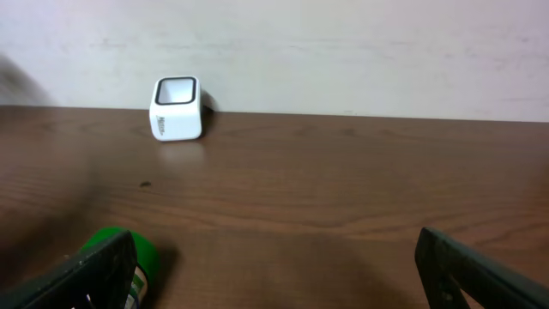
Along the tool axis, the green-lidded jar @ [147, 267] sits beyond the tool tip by 11cm.
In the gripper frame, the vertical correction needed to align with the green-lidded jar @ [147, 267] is 12cm down.
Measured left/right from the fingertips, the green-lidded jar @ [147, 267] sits 11cm left.
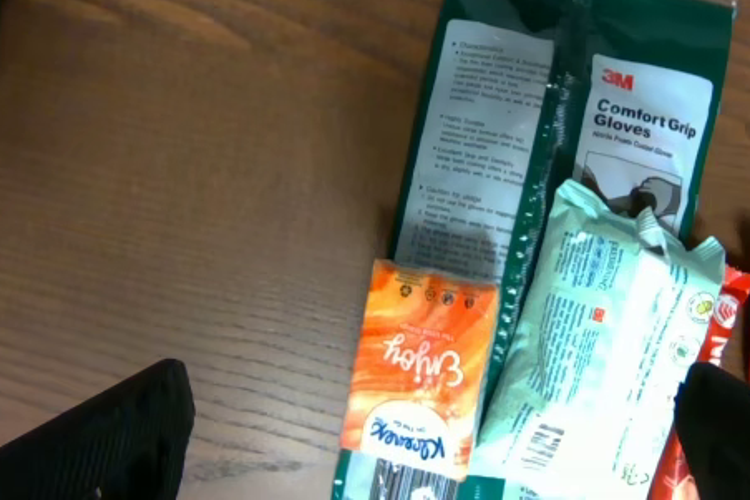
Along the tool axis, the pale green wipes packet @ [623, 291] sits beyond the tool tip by 11cm.
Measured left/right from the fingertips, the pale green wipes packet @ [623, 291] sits 8cm right.
